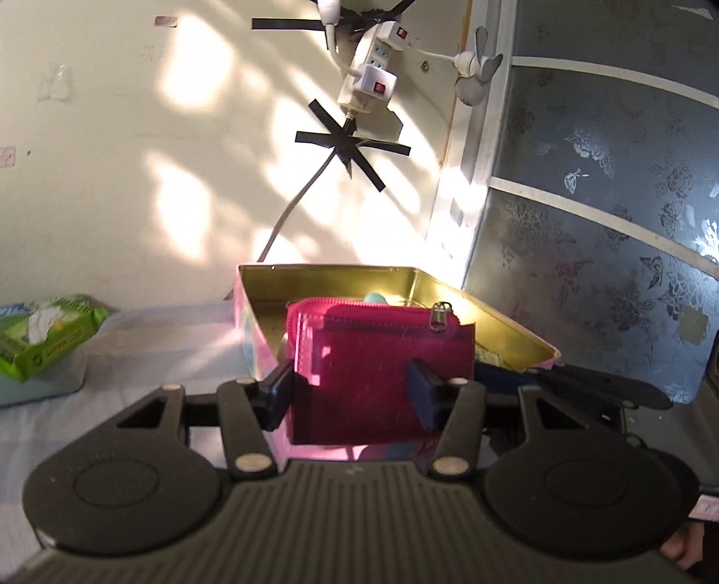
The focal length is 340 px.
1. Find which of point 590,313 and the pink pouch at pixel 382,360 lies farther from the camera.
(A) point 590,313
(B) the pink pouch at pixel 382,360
A
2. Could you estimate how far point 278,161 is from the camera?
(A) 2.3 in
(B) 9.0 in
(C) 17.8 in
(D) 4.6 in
C
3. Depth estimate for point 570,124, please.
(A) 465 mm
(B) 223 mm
A
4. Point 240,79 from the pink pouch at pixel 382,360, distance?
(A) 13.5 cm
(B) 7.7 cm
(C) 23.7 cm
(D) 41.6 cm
D
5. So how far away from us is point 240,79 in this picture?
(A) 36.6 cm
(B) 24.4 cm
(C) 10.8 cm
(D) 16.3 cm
A
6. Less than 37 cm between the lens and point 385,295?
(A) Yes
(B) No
B
